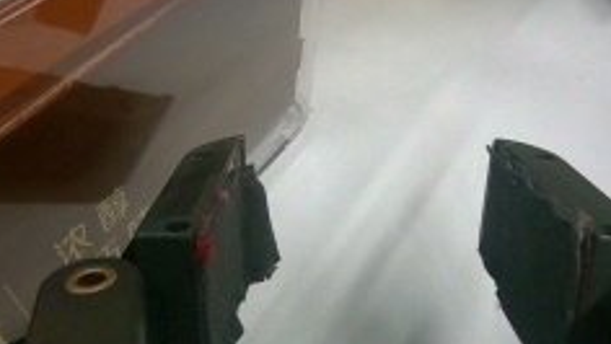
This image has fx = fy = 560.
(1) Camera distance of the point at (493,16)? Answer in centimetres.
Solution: 19.4 cm
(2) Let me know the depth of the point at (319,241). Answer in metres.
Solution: 0.132 m
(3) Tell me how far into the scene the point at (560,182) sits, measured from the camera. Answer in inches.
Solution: 3.2 in
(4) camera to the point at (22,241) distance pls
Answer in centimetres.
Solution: 8.0 cm
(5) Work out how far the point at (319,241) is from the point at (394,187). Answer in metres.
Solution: 0.026 m
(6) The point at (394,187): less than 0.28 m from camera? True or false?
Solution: True
